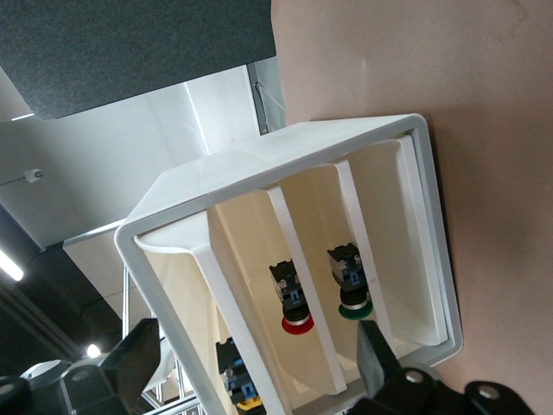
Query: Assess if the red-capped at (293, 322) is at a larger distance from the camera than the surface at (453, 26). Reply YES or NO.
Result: YES
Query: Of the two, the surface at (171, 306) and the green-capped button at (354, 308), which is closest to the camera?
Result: The surface at (171, 306) is closer.
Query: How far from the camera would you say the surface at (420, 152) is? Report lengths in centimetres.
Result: Roughly 31.3 centimetres.
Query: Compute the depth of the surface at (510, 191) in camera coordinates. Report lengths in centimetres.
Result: 25.4 centimetres from the camera.
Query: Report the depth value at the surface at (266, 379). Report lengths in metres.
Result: I'd say 0.238 metres.
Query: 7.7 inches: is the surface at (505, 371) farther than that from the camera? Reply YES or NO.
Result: YES
